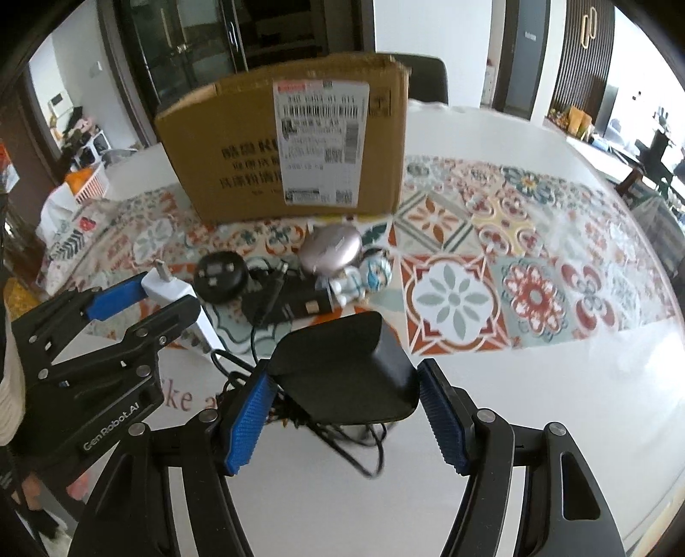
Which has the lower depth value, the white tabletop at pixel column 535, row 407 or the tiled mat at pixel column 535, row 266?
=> the white tabletop
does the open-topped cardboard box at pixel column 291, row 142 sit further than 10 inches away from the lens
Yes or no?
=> no
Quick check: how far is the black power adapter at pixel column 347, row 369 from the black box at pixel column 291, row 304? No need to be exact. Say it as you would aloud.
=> five inches
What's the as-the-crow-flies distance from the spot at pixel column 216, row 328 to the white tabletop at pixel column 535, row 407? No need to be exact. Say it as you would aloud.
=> eleven inches
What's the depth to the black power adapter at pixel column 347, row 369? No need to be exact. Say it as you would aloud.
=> four inches
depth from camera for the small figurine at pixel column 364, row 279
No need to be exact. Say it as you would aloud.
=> eight inches
